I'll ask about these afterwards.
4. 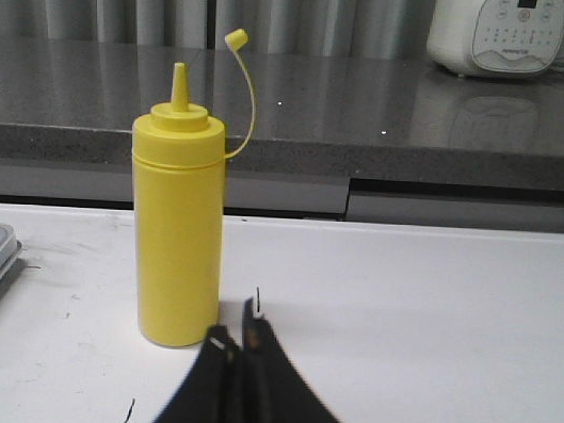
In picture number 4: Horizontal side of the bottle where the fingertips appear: right
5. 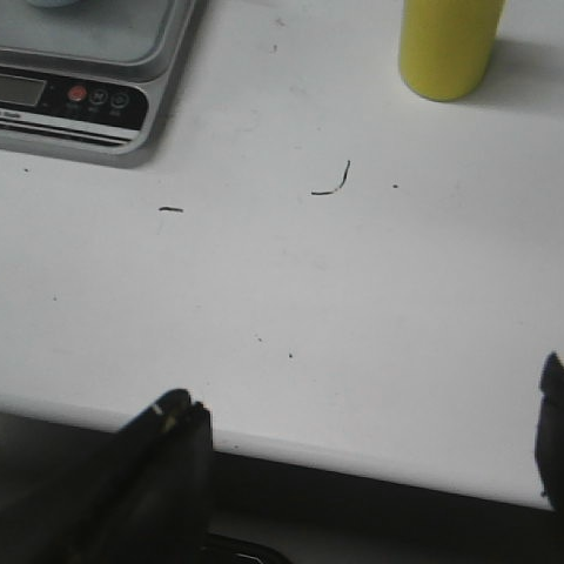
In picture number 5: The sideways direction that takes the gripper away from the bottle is left.
